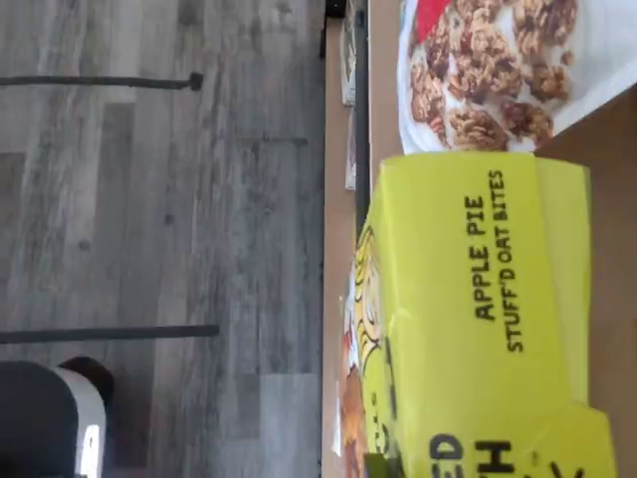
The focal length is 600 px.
Tell me if the spot at pixel (253, 95) is farther away than the spot at pixel (174, 400).
[A] No
[B] Yes
[B]
What's the distance between the spot at pixel (221, 254) and the spot at pixel (166, 360)?
[A] 0.199 m
[B] 0.099 m
[A]
I want to know how far the spot at pixel (236, 233) is from the camera.
[A] 0.575 m
[B] 1.053 m
[B]
Camera-to-spot at pixel (221, 254) range?
[A] 1.041 m
[B] 2.154 m
[A]
